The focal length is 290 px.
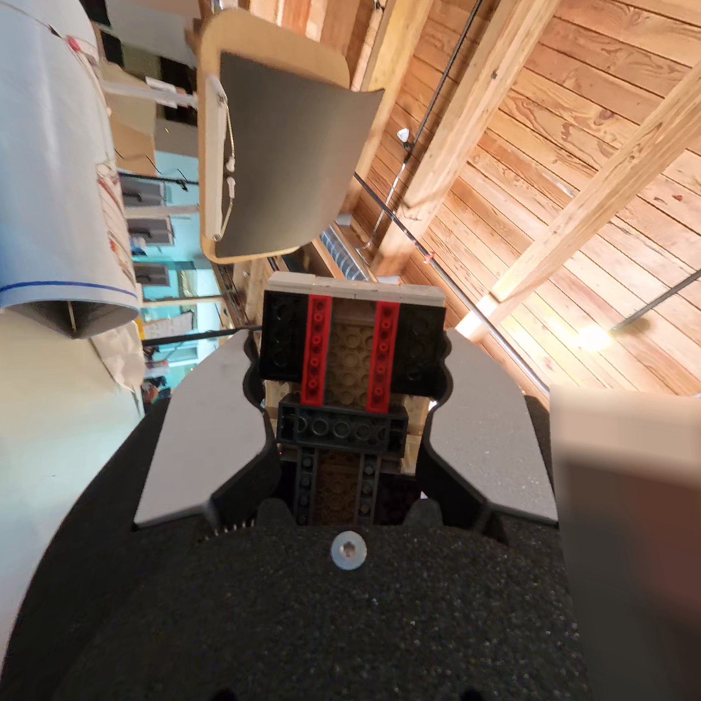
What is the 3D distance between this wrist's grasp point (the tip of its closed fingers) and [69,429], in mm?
165

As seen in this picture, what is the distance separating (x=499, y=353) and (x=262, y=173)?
2659mm

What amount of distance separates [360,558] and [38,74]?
0.177 metres

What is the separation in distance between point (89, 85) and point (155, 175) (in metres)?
1.623

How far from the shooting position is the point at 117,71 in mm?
1175

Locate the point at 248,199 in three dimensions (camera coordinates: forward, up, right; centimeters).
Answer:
(49.2, 25.3, -17.1)

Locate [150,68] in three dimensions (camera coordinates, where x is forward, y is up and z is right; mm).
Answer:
(4562, 4369, -3095)

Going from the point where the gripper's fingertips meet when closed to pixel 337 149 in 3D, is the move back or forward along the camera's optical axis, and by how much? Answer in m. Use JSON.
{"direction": "forward", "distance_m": 0.427}

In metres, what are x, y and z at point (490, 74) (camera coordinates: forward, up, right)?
(2.079, 1.952, 0.990)

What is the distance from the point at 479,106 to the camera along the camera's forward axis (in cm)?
223.1

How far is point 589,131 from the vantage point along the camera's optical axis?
6.271 ft

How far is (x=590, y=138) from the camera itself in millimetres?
1911

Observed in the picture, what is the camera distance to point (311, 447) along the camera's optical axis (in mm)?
115

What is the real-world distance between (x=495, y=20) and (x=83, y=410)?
3.002m

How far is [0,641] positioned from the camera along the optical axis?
77 millimetres

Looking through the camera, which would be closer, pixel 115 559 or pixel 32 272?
pixel 115 559

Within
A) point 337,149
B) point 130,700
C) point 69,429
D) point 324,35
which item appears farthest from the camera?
point 324,35

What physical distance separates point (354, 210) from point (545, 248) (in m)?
2.768

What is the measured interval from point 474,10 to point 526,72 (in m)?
0.736

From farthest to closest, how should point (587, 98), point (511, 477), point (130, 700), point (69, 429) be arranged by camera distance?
point (587, 98) > point (69, 429) > point (511, 477) > point (130, 700)

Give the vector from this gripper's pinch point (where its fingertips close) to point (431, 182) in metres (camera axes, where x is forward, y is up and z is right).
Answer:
(2.468, 1.487, 0.716)

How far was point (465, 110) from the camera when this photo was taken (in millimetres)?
2210

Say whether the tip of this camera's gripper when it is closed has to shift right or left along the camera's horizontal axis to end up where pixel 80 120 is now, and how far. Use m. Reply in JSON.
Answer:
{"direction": "left", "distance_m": 0.102}

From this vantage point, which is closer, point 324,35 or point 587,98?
point 587,98

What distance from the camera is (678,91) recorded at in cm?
135.5

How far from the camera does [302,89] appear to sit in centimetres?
42.2

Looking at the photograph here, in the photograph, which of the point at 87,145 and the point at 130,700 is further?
the point at 87,145
